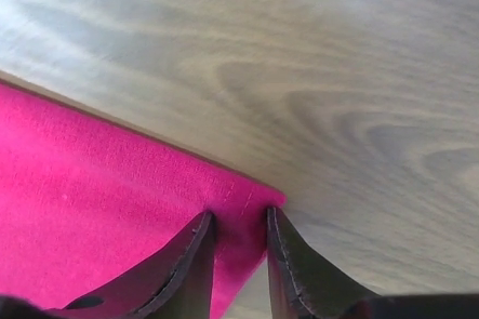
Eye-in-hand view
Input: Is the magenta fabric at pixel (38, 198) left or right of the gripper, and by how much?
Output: For the fingers to line up with the magenta fabric at pixel (38, 198), the hand should shift 6.9 centimeters left.
